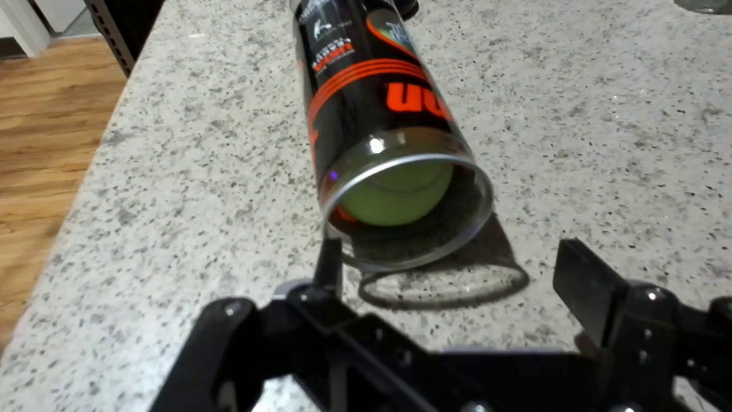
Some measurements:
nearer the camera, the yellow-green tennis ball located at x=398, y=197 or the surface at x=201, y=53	The yellow-green tennis ball located at x=398, y=197.
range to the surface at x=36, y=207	1.420 m.
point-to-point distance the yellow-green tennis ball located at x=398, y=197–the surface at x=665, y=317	0.103 m.
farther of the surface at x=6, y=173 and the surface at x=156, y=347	The surface at x=6, y=173.
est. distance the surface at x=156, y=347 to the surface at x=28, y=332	0.063 m.
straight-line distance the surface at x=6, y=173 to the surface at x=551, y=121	1.917 m.
